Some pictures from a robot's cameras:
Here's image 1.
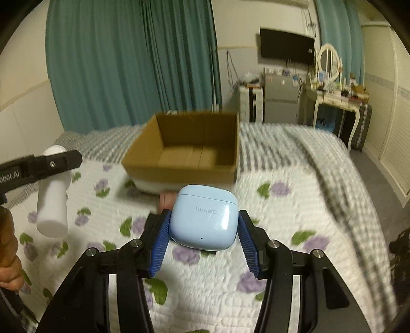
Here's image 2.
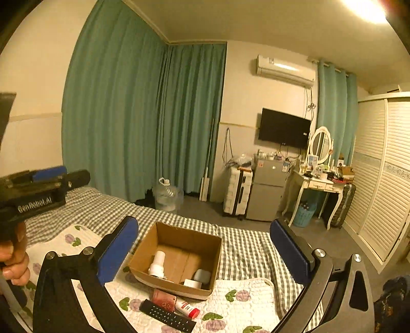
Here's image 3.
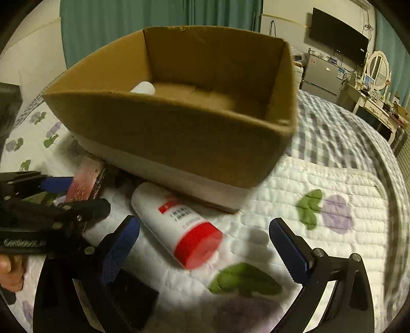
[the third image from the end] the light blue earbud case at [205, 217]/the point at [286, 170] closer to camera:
The light blue earbud case at [205, 217].
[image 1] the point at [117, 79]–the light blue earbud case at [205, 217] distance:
172.4 centimetres.
